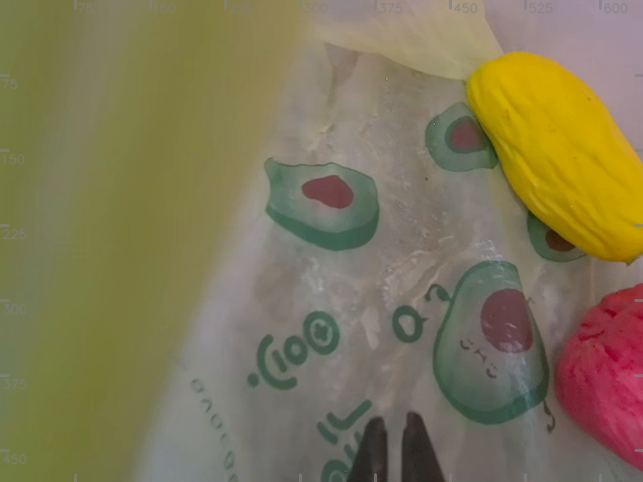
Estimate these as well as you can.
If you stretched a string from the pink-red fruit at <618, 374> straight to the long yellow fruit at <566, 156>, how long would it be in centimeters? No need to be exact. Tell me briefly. ~9 cm
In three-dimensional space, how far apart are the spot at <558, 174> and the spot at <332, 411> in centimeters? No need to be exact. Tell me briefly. Approximately 14 cm.
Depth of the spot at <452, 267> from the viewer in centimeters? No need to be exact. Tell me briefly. I'd say 18 cm.
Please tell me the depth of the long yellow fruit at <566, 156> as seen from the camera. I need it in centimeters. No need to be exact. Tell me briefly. Somewhere near 17 cm.
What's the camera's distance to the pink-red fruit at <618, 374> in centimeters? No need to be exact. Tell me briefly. 13 cm, roughly.
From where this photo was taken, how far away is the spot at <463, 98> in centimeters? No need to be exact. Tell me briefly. 22 cm or so.
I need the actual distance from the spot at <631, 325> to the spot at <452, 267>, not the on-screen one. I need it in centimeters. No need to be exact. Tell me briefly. Around 8 cm.
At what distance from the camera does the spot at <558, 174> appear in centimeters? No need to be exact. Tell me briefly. Somewhere near 17 cm.
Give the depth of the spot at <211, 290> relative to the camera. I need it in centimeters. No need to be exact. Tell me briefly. Looks like 16 cm.
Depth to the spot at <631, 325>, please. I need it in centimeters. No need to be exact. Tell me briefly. Somewhere near 14 cm.
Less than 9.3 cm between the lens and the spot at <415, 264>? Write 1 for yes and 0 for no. 0
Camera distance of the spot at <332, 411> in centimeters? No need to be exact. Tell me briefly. 16 cm, roughly.
